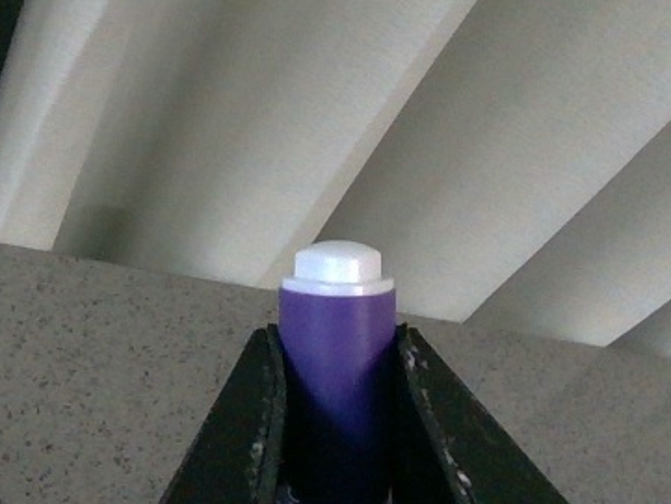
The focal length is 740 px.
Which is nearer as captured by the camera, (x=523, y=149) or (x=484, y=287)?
(x=523, y=149)

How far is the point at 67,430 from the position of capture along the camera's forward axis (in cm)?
28.7

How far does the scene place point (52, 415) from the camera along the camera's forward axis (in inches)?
11.35

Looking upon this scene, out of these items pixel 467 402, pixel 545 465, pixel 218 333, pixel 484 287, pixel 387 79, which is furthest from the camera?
pixel 484 287

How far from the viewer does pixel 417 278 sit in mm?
453

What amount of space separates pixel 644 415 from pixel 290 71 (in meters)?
0.345

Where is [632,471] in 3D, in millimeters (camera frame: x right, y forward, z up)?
(174, 464, -129)

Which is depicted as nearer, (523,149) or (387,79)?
(387,79)

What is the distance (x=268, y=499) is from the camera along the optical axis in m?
0.069

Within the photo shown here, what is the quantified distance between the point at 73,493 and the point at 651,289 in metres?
0.388

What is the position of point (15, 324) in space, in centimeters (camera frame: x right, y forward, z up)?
(-13.6, 30.7, -3.1)

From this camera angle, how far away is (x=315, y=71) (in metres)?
0.322

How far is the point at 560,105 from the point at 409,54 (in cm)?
10.7

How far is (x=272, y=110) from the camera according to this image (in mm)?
340

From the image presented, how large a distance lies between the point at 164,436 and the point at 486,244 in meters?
0.213

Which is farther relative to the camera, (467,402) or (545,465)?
(545,465)

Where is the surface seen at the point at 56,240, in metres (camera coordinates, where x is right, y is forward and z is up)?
(-0.137, 0.353, 0.005)

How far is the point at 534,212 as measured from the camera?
0.409 m

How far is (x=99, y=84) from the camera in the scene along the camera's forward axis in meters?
0.280

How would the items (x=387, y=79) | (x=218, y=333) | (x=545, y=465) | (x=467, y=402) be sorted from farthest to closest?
(x=545, y=465) → (x=218, y=333) → (x=387, y=79) → (x=467, y=402)

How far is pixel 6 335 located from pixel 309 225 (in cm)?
15.2

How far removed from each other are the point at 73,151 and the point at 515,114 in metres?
0.217

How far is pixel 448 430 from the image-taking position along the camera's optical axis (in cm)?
7.9
